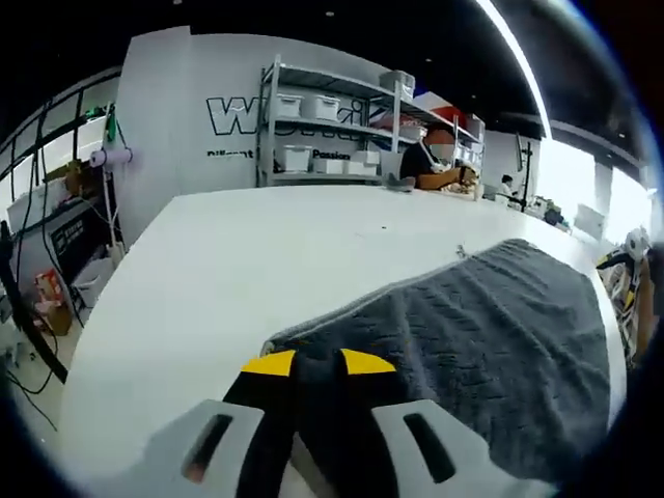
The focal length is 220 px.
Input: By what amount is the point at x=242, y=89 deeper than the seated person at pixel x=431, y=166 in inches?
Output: 21.0 inches
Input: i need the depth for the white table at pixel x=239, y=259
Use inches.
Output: 10.7 inches
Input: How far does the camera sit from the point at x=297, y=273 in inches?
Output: 9.9 inches
